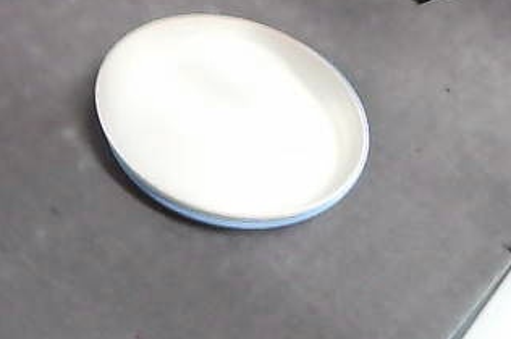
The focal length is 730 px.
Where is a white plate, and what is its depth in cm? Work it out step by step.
Location: (228, 118)
Opposite edges: (101, 121), (366, 121)
Size in pixels = 366 - 101 = 265 px
Physical size ≈ 19.8 cm
Depth = focal length * physical size / size in pixels = 730 * 19.8 / 265 = 54.5 cm
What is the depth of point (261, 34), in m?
0.61
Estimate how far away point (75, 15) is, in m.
0.61
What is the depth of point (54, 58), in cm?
58.2
